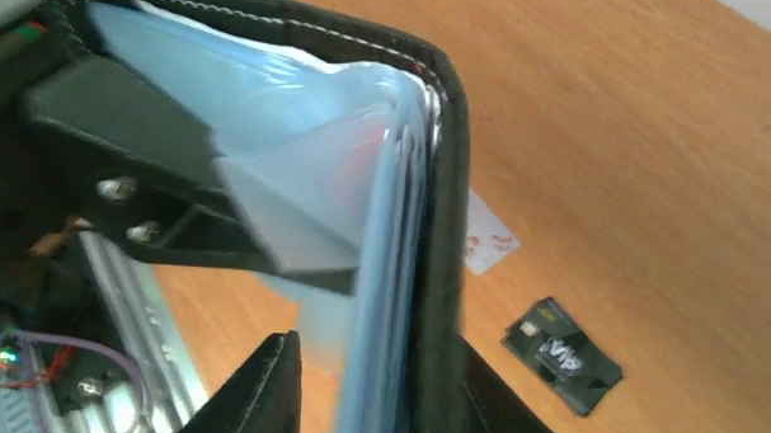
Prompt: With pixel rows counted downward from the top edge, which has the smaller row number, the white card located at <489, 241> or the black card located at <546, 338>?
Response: the white card

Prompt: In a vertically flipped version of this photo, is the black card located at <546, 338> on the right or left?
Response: right

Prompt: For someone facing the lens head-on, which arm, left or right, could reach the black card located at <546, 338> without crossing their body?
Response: left

